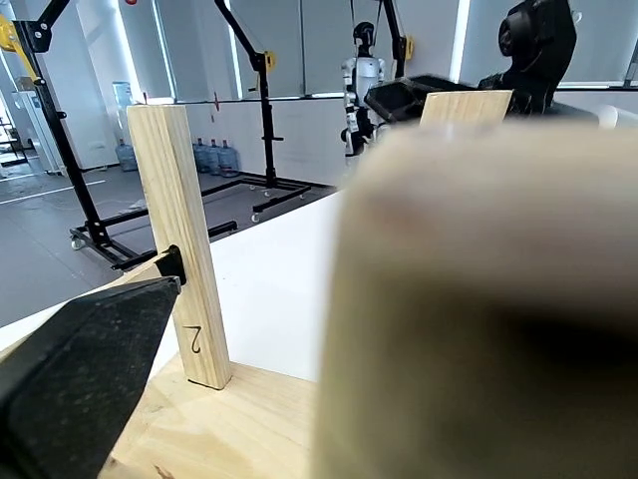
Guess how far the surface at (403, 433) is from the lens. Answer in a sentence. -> The depth at the surface at (403, 433) is 3.2 inches.
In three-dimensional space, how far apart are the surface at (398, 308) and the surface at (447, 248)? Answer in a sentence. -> The actual distance between the surface at (398, 308) and the surface at (447, 248) is close to 0.8 inches.
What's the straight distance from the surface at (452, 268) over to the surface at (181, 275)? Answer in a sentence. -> A string stretched from the surface at (452, 268) to the surface at (181, 275) would measure 7.2 inches.
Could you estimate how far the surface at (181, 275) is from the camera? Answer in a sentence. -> Seen from the camera, the surface at (181, 275) lies at a depth of 8.1 inches.
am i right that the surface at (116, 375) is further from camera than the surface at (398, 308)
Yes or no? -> No
